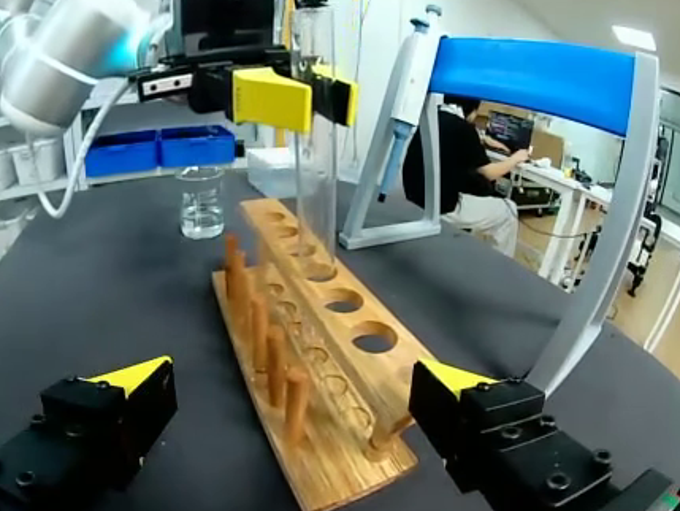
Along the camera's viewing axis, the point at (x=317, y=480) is 15 cm out.
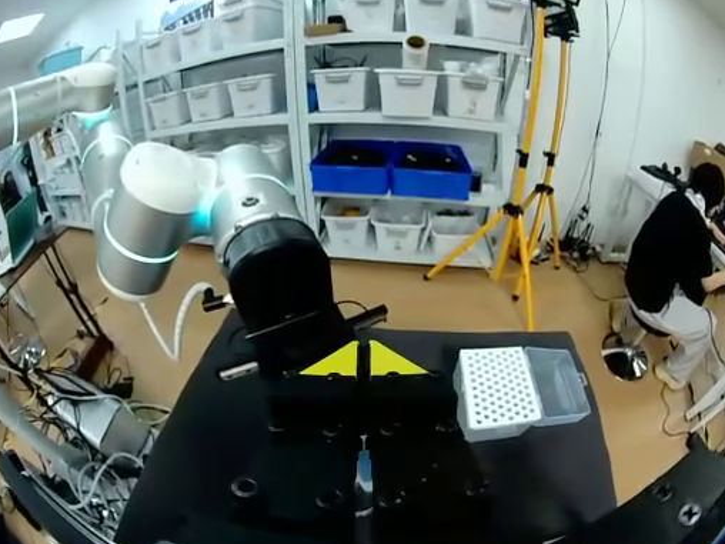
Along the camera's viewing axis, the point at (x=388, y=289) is 178 cm out.
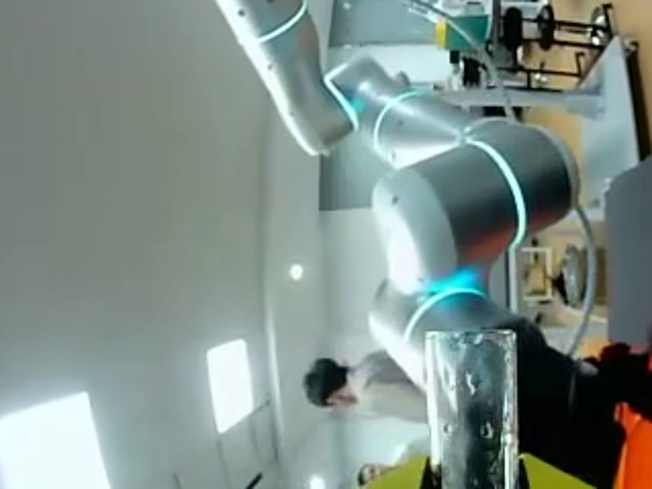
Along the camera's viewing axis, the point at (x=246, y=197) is 373 cm out.
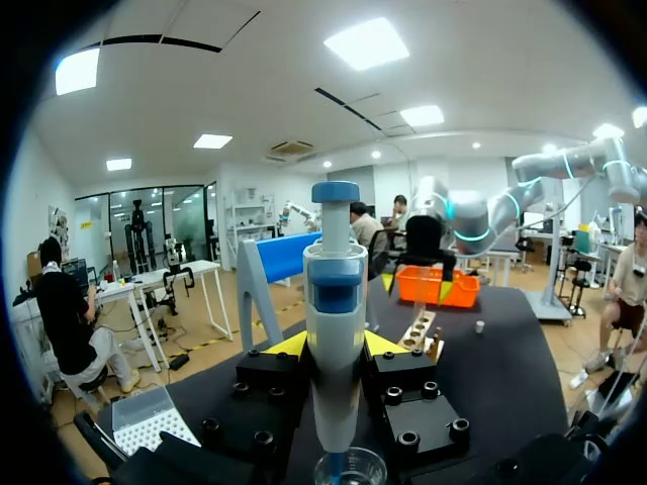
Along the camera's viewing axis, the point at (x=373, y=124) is 315 cm out.
